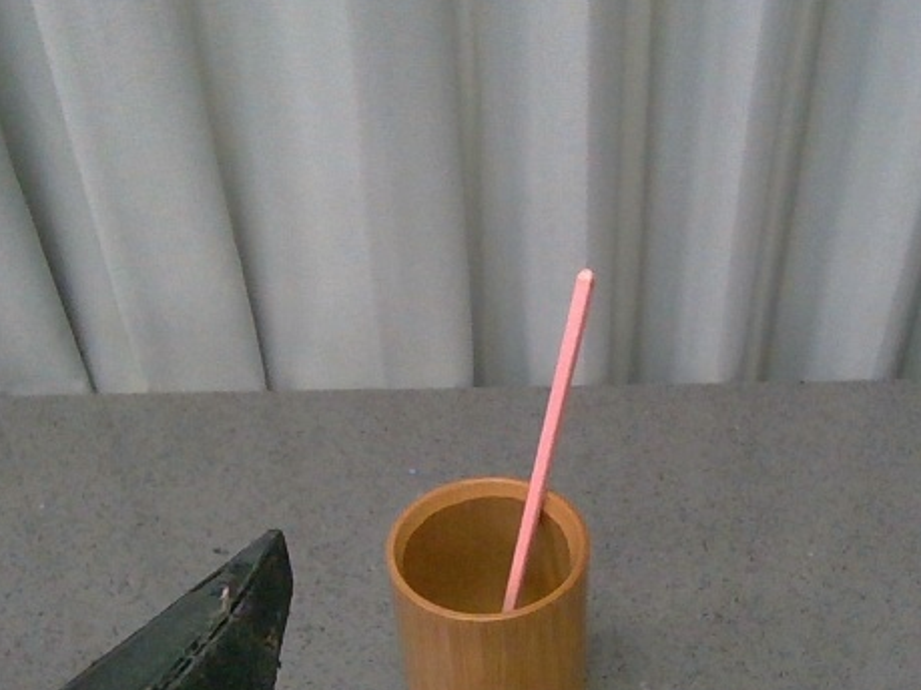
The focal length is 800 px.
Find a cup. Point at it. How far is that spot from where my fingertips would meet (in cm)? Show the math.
Where the fingertips would meet: pixel (601, 552), depth ≈ 10.0 cm
Cup: pixel (494, 678), depth ≈ 29.9 cm
Ahead = object depth − fingertip depth = 29.9 − 10.0 = 19.9 cm
Right of the fingertips ≈ -2.4 cm
Down from the fingertips ≈ 9.3 cm
Total distance = √(ahead² + right² + down²) = √(19.9² + (-2.4)² + 9.3²) = 22.1 cm
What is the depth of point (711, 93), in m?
0.567
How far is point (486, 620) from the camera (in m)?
0.284
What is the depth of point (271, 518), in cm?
51.8
